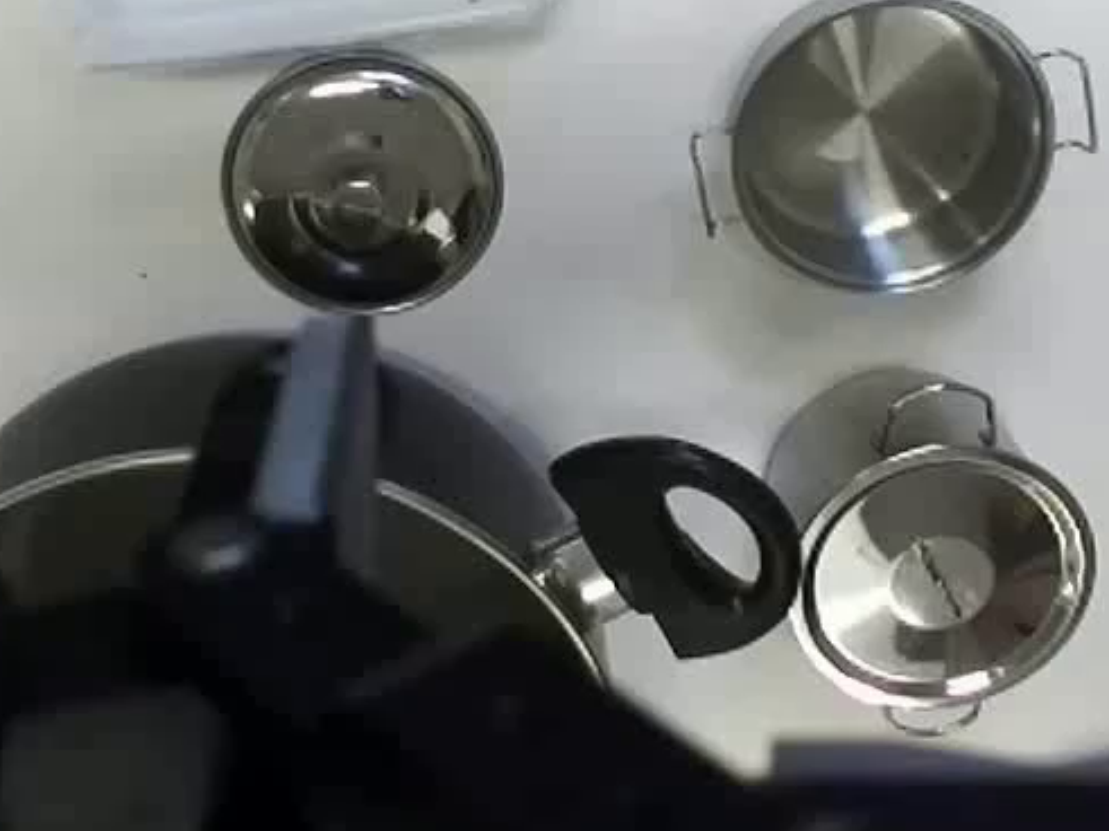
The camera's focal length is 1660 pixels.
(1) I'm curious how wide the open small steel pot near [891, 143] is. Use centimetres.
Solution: about 10.3 cm
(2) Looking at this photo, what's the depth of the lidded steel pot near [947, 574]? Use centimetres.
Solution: about 54.1 cm
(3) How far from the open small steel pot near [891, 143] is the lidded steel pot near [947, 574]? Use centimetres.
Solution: about 14.2 cm
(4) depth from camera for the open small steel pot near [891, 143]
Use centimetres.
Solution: about 53.8 cm
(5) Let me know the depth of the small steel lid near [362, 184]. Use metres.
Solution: about 0.550 m
